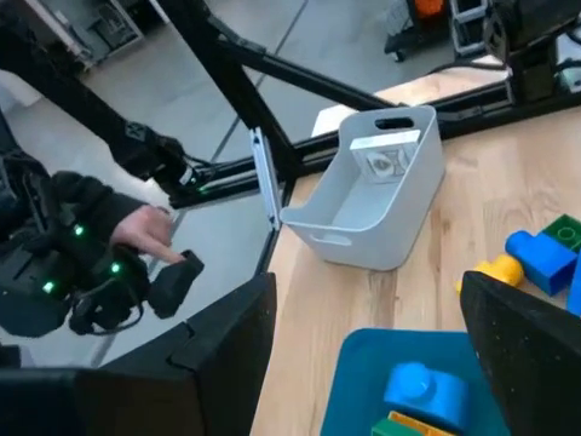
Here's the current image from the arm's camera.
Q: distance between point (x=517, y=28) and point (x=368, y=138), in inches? It's about 8 in.
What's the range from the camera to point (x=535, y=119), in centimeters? That's 45 cm.
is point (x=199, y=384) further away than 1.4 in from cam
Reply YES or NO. YES
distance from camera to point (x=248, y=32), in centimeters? 414 cm from the camera.
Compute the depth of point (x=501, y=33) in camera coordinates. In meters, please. 0.40 m, roughly.
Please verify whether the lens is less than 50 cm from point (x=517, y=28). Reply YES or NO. YES
